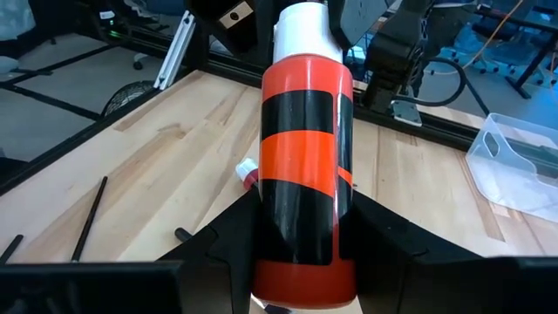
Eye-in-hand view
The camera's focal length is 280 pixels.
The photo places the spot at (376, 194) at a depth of 37.8 cm.
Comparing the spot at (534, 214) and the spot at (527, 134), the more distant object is the spot at (527, 134).
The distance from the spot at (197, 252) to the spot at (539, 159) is 63.6 cm.
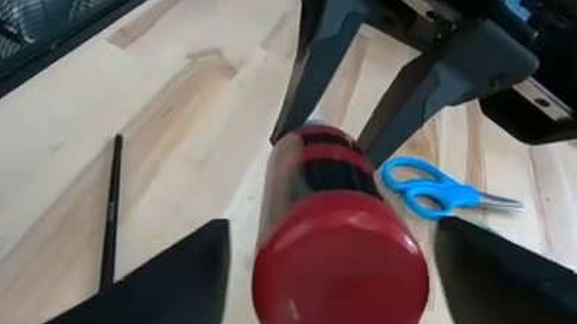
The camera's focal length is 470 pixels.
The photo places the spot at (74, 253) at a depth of 21.8 cm.
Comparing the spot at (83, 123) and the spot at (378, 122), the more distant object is the spot at (83, 123).
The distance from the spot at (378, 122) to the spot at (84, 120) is 18.0 cm.
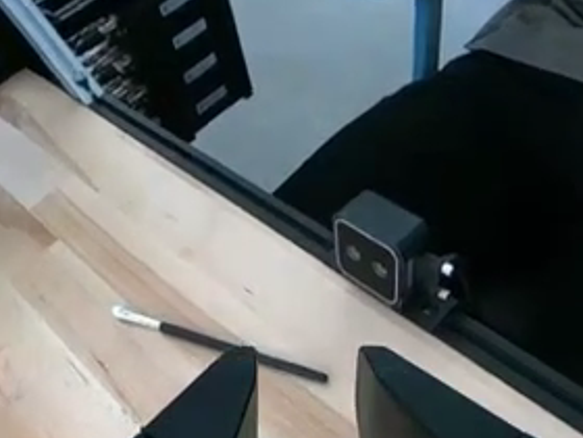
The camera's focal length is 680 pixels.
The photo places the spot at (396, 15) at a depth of 192.2 cm.
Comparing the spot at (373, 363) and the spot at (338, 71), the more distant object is the spot at (338, 71).
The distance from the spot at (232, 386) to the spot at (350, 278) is 29.5 cm.
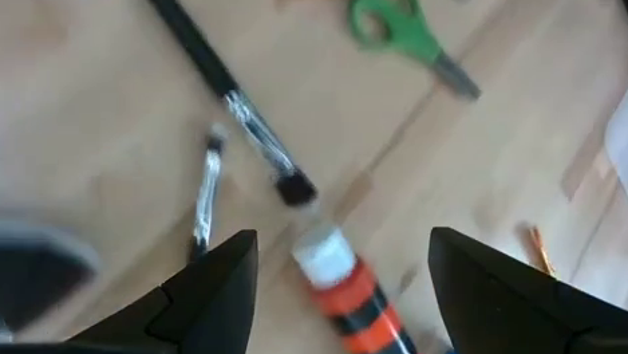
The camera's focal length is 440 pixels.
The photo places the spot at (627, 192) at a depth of 41.2 cm.
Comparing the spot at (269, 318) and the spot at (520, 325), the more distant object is the spot at (269, 318).
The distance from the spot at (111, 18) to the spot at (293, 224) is 12.9 cm.
